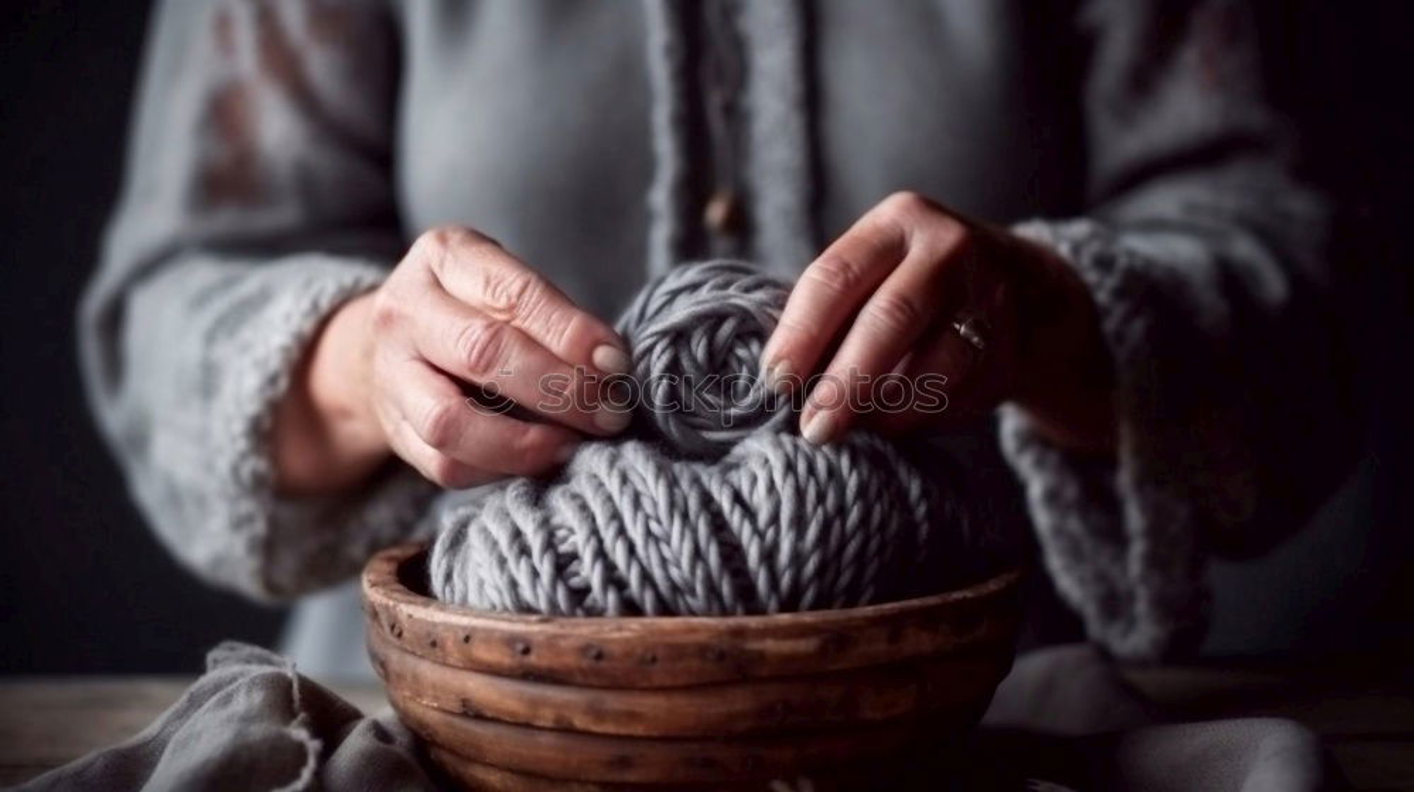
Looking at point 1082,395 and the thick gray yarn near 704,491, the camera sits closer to the thick gray yarn near 704,491.
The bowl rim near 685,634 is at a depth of 68.7 cm.
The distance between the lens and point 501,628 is 70.3 cm.
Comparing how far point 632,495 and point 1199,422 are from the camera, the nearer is point 632,495.
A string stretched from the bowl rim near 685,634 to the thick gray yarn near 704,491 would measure 8.2 cm.
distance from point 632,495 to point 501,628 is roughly 8.2 cm
